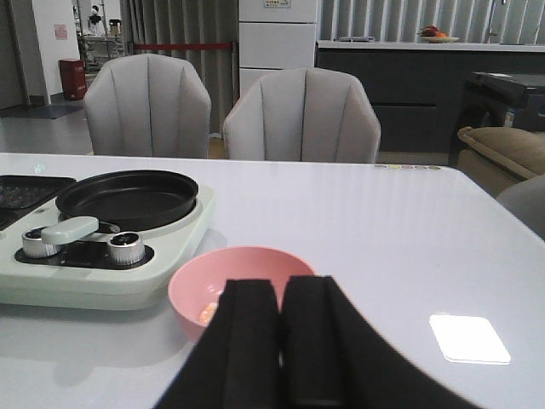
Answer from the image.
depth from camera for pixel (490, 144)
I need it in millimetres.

1481 millimetres

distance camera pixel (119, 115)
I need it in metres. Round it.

1.72 metres

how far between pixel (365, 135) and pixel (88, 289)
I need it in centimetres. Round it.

99 centimetres

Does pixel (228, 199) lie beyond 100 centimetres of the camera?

Nope

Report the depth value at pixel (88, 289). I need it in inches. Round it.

15 inches

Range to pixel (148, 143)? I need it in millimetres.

1803 millimetres

